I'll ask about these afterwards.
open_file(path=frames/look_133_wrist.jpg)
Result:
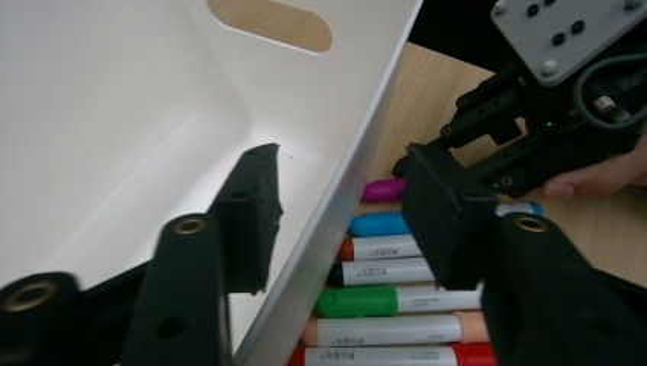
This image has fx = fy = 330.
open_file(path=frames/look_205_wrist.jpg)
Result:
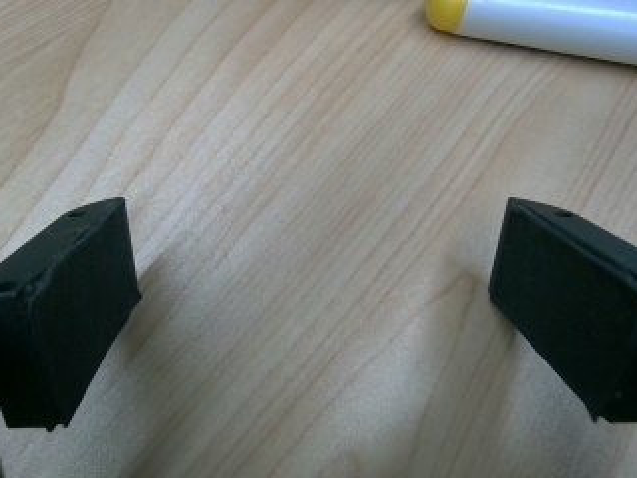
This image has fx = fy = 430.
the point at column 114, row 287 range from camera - 74 mm
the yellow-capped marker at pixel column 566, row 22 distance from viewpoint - 124 mm
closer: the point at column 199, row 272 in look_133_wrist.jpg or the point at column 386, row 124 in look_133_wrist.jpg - the point at column 199, row 272 in look_133_wrist.jpg
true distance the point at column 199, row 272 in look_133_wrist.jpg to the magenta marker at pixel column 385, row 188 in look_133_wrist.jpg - 188 mm
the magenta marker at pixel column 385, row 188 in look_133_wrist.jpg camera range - 236 mm
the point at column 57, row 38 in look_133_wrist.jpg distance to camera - 177 mm
